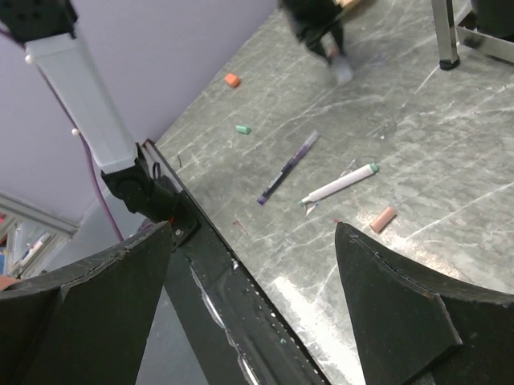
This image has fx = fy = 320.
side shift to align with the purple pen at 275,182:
Right by 2.3cm.
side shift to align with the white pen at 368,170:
Right by 13.6cm.
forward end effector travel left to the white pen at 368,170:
19.4cm.
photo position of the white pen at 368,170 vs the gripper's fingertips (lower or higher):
Higher.
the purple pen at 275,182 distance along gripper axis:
23.6cm.
